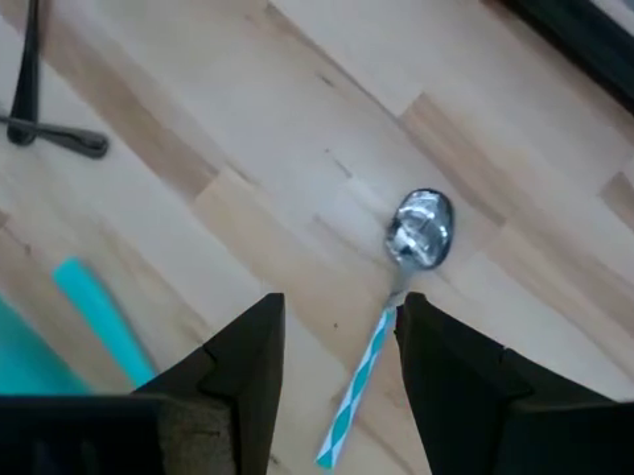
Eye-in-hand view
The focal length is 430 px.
the surface at (227, 161) camera depth - 270 millimeters
the surface at (441, 424)–the surface at (440, 275) distance - 188 millimeters
closer: the surface at (304, 286) or the surface at (441, 424) - The surface at (441, 424)
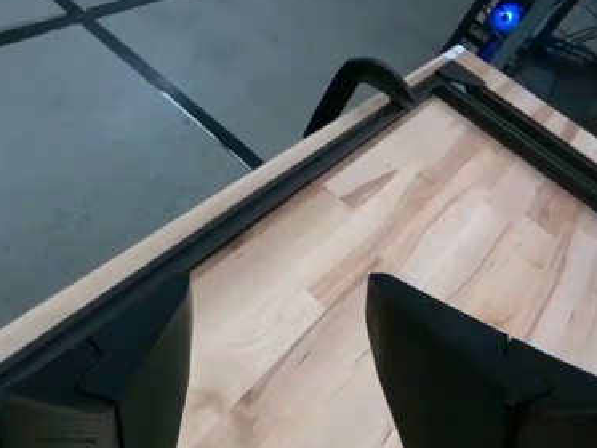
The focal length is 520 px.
the surface at (300, 194) camera depth - 508 millimeters
the surface at (64, 0)–the surface at (394, 112) distance - 1821 millimeters
closer: the surface at (552, 269) or the surface at (64, 0) - The surface at (552, 269)
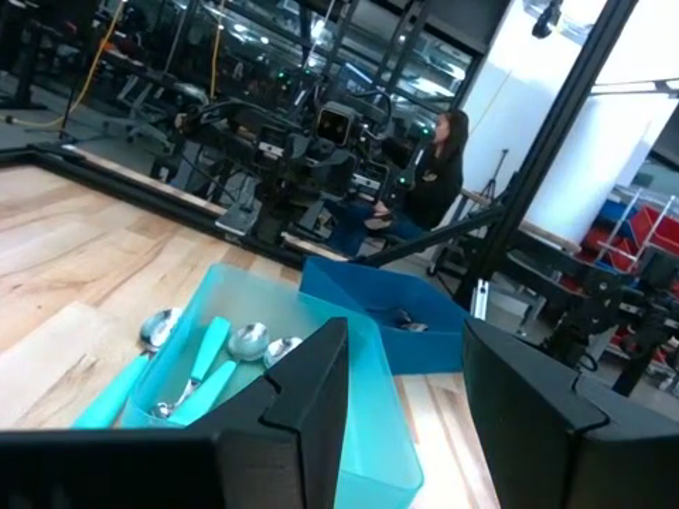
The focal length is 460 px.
the surface at (437, 53) camera depth - 4733 millimeters
the surface at (601, 232)–the surface at (420, 378) distance - 4754 millimeters
closer: the surface at (256, 286) or the surface at (669, 192) - The surface at (256, 286)
